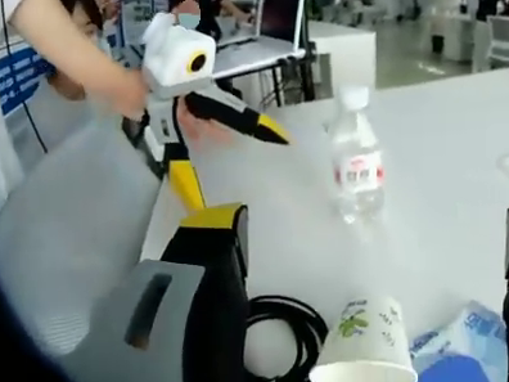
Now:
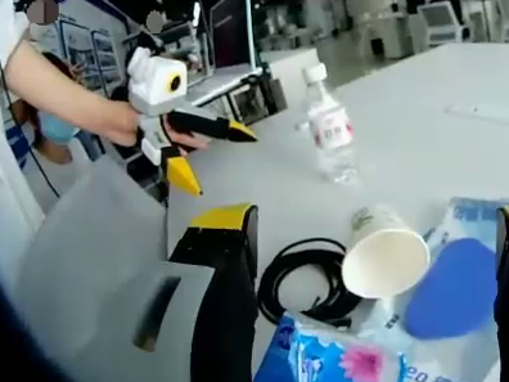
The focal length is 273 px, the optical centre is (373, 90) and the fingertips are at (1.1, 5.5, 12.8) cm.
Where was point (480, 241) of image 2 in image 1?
[481, 364]
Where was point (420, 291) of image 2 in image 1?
out of view
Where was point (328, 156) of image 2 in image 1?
[347, 195]
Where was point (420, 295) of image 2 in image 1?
out of view
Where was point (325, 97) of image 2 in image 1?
[361, 126]
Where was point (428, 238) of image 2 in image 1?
[426, 343]
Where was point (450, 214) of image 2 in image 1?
[462, 319]
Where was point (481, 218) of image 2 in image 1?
[493, 334]
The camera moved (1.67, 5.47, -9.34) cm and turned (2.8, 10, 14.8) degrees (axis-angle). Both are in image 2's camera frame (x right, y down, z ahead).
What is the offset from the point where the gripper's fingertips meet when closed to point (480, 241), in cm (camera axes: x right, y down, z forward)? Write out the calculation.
In image 1: (481, 364)
Lens distortion: too large to triangulate
Depth by eye ≈ 22.4 cm
Right of the camera ≈ 10.5 cm
Down from the camera ≈ 14.9 cm
Offset = (right, down, depth) - fingertips = (10.5, 14.9, 22.4) - (1.1, 5.5, 12.8) = (9.4, 9.4, 9.6) cm
If I closed now, would that point be between the fingertips? no
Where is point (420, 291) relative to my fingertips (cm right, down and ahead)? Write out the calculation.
In image 1: out of view, so can't triangulate
Depth by eye ≈ 18.9 cm
Right of the camera ≈ 4.2 cm
Down from the camera ≈ 17.6 cm
Offset = (right, down, depth) - fingertips = (4.2, 17.6, 18.9) - (1.1, 5.5, 12.8) = (3.1, 12.1, 6.1) cm
If I closed now, would that point be between the fingertips? no
